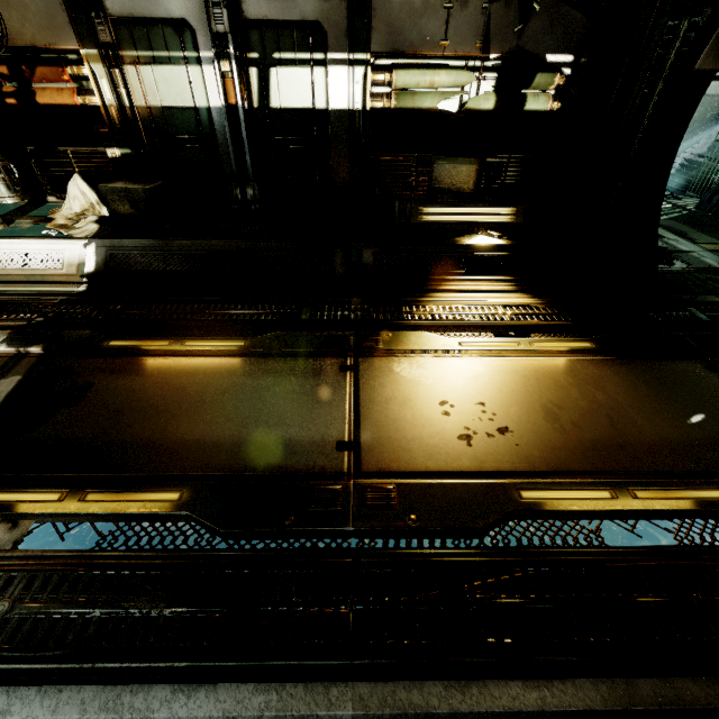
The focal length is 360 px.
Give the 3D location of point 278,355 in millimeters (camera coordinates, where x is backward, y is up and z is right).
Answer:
(-3613, 40, -819)

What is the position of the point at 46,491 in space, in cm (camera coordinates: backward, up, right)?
(-235, -86, -205)

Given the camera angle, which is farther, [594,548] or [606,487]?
[606,487]

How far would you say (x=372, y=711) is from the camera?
1581 millimetres

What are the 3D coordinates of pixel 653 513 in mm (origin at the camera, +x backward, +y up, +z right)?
(-2320, -997, 1896)

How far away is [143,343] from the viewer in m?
3.68

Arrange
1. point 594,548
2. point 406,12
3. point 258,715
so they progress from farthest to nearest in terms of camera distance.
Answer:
point 406,12 → point 594,548 → point 258,715

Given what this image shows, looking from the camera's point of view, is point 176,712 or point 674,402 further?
point 674,402

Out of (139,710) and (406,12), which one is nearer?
(139,710)

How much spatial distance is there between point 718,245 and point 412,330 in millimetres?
8818

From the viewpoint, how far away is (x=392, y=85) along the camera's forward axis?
211 inches

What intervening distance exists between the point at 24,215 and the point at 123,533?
20.2 ft

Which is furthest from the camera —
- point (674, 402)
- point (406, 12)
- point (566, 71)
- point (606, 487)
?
point (566, 71)

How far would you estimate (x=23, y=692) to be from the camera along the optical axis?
1.62 m

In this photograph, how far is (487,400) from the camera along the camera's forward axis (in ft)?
10.3

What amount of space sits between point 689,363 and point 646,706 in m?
3.21

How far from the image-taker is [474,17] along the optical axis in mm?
4898

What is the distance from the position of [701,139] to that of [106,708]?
64.9 ft

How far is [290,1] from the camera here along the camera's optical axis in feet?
15.7

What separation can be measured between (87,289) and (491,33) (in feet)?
21.3

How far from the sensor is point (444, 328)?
4074 mm

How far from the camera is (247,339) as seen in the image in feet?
12.3

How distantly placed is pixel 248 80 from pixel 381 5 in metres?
2.08
